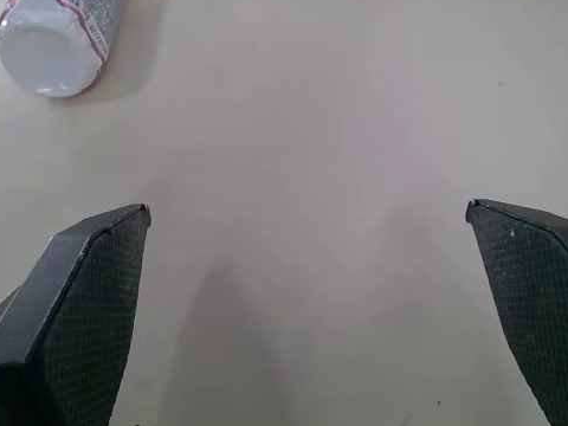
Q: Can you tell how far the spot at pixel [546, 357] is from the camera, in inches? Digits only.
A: 3.0
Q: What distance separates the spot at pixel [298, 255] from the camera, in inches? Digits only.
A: 4.9
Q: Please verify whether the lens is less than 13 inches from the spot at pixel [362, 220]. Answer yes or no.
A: Yes.
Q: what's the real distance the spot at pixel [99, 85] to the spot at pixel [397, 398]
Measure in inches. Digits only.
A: 6.4
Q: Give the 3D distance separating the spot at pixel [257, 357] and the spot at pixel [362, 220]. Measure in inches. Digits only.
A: 1.9
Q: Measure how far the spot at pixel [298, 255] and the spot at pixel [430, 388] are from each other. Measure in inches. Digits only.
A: 1.8
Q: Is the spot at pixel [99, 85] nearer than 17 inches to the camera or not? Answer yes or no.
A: Yes.
